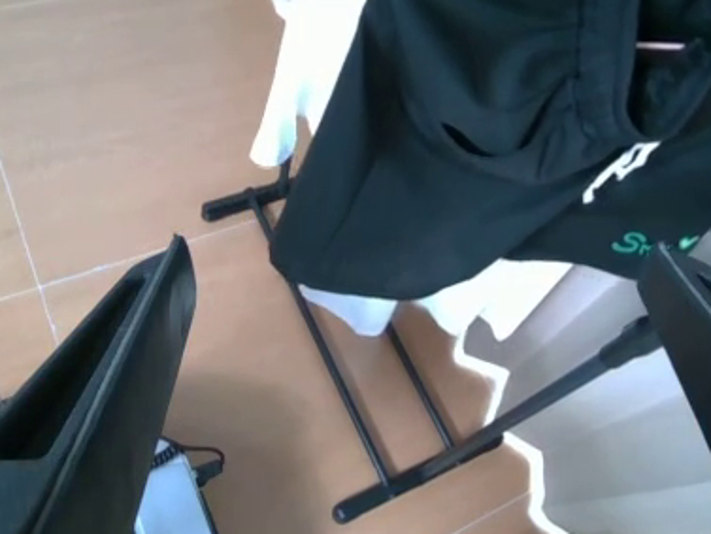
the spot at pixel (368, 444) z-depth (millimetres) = 1244
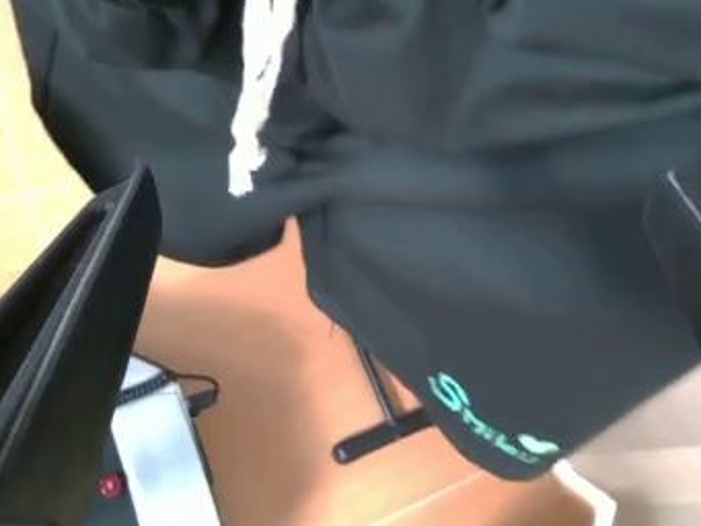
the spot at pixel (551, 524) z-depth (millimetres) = 1246
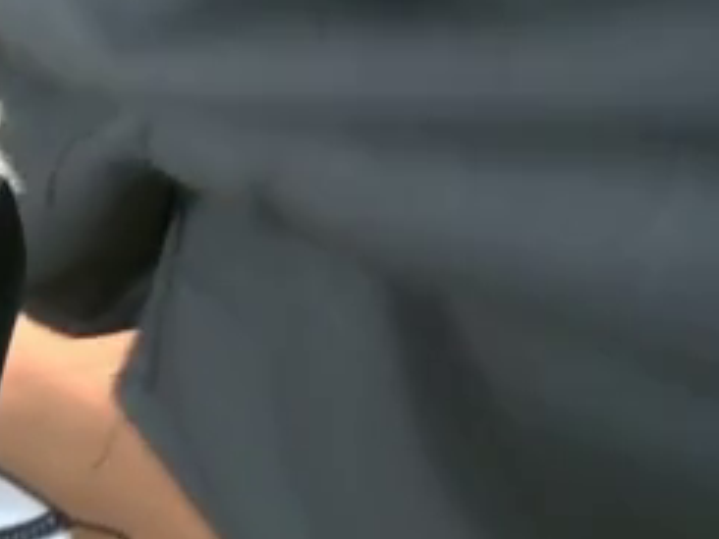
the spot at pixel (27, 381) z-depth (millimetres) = 1194
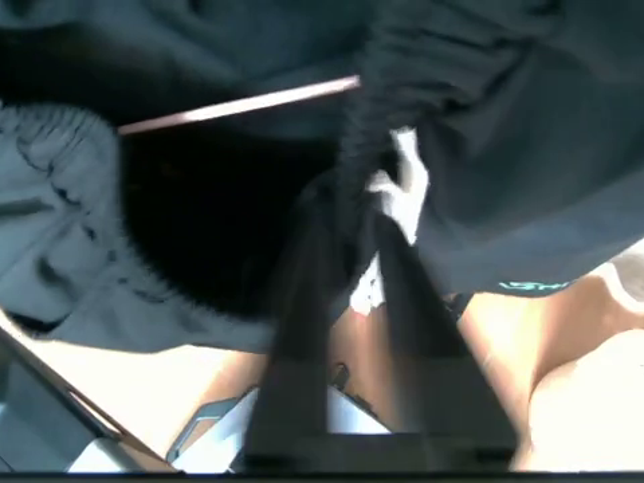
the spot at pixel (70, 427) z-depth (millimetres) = 371
